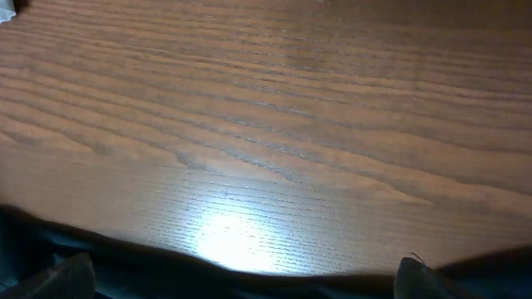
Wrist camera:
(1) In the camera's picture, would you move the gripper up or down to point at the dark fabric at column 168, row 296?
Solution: To line up on the dark fabric at column 168, row 296, the camera view shows the gripper should go down.
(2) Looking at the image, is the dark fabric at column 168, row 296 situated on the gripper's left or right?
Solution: The dark fabric at column 168, row 296 is positioned to the gripper's left.
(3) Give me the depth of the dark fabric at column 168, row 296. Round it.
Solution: The dark fabric at column 168, row 296 sits 0.28 m from the camera.
